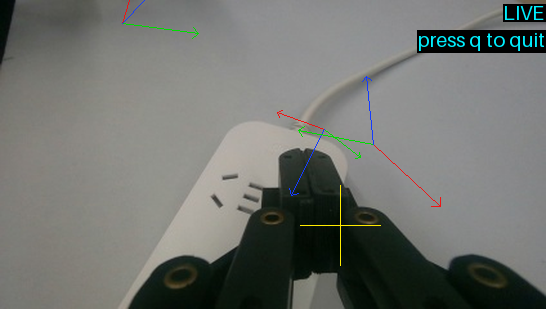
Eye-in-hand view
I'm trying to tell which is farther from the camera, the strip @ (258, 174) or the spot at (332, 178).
the strip @ (258, 174)

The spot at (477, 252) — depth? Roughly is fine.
16 centimetres

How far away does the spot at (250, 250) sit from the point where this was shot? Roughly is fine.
6 centimetres

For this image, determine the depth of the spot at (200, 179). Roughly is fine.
15 centimetres

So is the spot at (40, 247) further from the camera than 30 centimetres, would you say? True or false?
false

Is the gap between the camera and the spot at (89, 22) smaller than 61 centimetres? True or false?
true

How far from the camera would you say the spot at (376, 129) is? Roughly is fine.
21 centimetres

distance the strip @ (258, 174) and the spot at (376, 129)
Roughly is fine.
11 centimetres

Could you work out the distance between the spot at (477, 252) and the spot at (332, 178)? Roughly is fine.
13 centimetres

